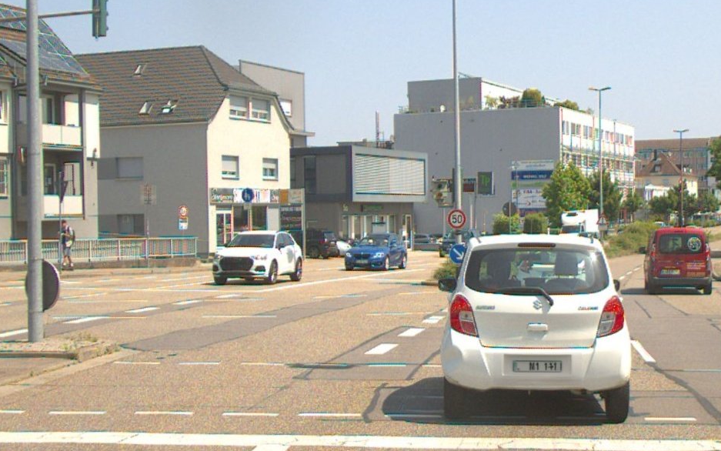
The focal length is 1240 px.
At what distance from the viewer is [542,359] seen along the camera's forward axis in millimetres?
9882

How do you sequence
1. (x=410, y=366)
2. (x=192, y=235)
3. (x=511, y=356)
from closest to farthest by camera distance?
(x=511, y=356) < (x=410, y=366) < (x=192, y=235)

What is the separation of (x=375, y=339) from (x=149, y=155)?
5716cm

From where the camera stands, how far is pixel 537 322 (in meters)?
9.91

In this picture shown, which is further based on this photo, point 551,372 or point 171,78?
point 171,78

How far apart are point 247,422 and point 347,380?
10.2 feet

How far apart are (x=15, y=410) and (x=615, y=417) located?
207 inches

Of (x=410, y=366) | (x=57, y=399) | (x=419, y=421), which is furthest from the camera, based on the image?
(x=410, y=366)

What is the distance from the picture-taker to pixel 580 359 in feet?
32.3

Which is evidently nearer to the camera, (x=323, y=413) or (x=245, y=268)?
(x=323, y=413)

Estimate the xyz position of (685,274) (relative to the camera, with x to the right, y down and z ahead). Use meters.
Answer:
(8.80, 1.26, 33.09)

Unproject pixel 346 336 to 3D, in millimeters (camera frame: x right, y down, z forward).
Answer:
(-202, 1626, 19173)

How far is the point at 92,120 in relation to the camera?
207ft

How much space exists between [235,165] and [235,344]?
58320mm

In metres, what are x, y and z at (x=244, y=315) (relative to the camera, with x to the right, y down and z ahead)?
(-2.17, 1.62, 23.53)

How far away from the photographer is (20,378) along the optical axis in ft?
43.8

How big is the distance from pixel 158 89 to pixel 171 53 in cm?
320

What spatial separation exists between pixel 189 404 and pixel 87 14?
21.8 m

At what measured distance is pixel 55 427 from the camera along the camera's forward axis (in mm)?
10231

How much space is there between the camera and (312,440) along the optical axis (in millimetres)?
9444

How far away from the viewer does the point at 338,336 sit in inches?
755

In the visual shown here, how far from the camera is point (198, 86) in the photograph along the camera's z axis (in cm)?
7565

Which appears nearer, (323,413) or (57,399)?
(323,413)
